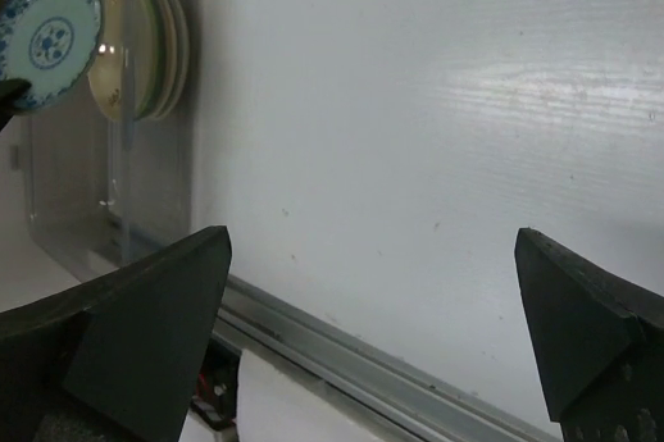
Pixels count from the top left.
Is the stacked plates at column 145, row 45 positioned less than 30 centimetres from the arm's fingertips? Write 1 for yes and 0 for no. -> 0
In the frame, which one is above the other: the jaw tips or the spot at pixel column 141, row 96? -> the spot at pixel column 141, row 96
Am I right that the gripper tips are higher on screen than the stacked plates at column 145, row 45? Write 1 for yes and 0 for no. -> 0
